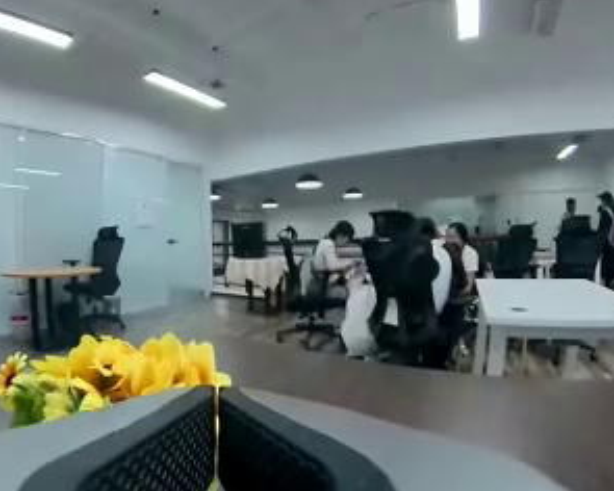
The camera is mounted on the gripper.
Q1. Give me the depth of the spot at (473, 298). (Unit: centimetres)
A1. 198.3

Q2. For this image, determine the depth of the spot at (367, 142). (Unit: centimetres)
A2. 465.2

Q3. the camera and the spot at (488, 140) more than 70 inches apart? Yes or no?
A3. Yes.

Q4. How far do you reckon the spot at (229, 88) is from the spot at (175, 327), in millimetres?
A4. 3997

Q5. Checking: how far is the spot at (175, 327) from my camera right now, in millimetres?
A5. 3604

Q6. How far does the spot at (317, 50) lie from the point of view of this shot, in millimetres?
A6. 4397

